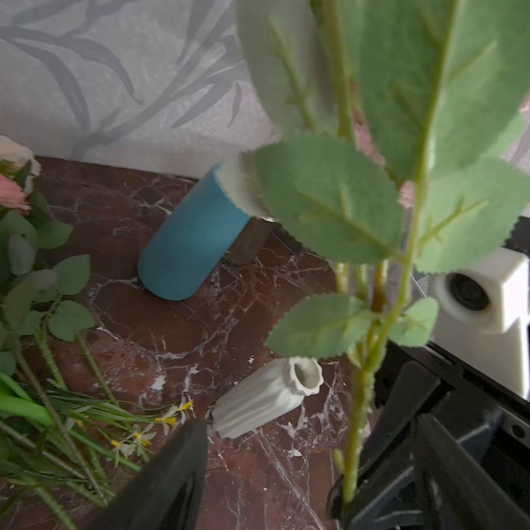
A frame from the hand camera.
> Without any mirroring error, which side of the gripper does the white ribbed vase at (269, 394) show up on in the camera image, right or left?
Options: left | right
left
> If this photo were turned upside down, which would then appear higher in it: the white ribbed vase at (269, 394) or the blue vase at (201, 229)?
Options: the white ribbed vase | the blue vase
the white ribbed vase
